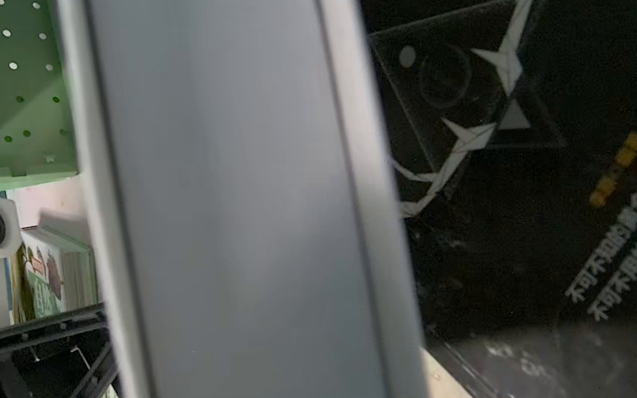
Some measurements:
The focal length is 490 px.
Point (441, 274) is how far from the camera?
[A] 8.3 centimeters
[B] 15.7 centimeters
[B]
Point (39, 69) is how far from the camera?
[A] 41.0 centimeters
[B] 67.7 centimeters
[A]
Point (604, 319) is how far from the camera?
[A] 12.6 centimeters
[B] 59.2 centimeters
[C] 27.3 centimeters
[A]
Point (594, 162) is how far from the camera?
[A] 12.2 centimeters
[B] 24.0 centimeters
[A]
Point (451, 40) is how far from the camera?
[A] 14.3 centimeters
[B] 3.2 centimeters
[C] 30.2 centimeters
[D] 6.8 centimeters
[A]
